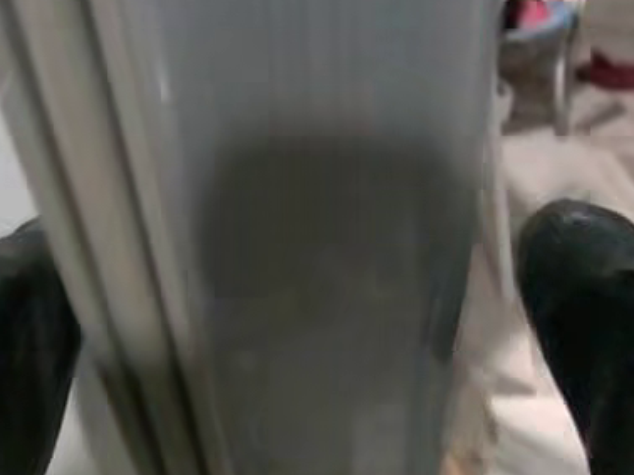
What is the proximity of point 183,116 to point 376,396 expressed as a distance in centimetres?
5.0

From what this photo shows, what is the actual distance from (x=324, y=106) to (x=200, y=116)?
0.013 m

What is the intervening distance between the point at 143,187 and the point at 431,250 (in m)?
0.035

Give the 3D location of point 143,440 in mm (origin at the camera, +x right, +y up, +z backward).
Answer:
(-24, -28, -93)

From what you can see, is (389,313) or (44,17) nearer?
(44,17)

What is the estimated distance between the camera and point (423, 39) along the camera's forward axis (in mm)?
68

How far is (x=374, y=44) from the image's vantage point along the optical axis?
6.7 centimetres

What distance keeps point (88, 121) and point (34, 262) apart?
0.068ft

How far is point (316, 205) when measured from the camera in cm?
7.5

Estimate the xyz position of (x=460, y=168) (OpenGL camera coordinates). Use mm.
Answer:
(16, 8, -78)

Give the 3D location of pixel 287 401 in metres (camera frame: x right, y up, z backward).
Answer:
(-0.004, -0.022, -0.093)

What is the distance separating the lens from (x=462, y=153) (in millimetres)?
77

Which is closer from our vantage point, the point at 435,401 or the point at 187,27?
the point at 187,27

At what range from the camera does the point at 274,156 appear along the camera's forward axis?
7.1cm

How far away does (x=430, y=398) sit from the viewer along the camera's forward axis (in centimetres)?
10.0

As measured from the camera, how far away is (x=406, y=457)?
0.359 feet

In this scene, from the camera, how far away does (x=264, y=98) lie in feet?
0.222

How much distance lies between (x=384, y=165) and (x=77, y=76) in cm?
3.3

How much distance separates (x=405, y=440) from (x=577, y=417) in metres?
0.027

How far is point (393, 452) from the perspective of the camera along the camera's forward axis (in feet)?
0.352

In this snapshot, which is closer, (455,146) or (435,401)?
(455,146)
